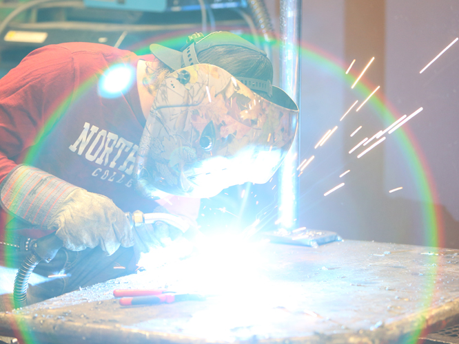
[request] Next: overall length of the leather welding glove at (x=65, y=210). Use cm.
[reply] About 26.7 cm, I think.
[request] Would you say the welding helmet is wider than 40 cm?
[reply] no
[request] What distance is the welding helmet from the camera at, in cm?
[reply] Maybe 108.0 cm.
